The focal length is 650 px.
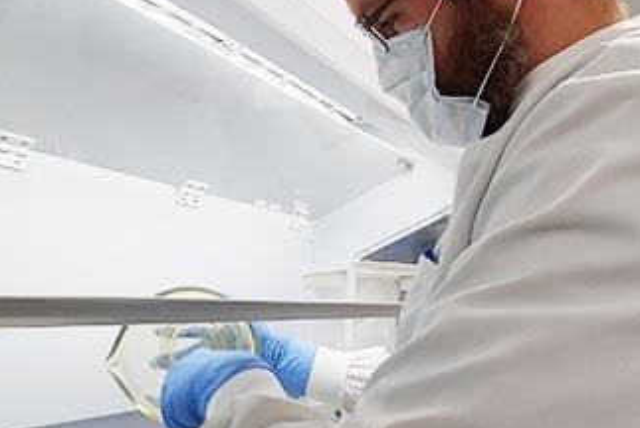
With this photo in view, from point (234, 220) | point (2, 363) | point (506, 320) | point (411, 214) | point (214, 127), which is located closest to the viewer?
point (506, 320)

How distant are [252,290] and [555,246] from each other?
1564 mm

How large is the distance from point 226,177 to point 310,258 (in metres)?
0.71

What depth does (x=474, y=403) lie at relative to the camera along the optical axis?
500 mm

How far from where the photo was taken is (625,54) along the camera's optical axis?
0.67 meters

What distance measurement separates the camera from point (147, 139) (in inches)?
59.0

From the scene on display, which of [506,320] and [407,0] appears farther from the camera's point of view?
[407,0]

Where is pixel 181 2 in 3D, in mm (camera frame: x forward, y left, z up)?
(1198, 257, 383)

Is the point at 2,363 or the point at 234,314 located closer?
the point at 234,314

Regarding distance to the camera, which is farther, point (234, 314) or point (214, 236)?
point (214, 236)

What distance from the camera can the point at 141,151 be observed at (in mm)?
1513

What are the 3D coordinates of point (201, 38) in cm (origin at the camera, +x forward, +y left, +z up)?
(133, 24, 35)

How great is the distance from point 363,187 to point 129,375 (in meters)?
1.49

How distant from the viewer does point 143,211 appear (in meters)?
1.61

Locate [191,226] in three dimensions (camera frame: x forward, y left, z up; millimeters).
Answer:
(1790, 364, -37)

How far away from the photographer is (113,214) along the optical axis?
1.52m

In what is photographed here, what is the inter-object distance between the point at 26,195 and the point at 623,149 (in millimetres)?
1113

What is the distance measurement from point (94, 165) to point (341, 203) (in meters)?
1.25

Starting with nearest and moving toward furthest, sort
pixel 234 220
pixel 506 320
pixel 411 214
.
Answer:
pixel 506 320
pixel 234 220
pixel 411 214

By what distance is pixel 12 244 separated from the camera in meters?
1.26

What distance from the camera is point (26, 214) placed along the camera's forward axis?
50.8 inches

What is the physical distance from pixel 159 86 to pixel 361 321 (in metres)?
1.37

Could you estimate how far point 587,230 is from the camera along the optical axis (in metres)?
0.55
